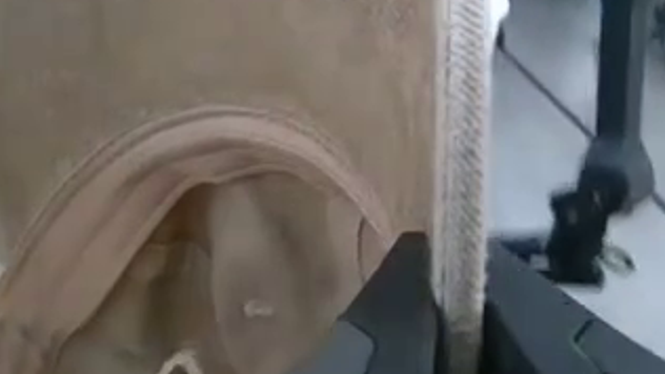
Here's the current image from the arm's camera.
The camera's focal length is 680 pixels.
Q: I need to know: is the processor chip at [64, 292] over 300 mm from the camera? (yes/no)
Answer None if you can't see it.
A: None
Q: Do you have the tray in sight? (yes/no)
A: No
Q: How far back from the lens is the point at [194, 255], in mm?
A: 181
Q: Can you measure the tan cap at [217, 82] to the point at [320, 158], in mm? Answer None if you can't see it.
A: 33
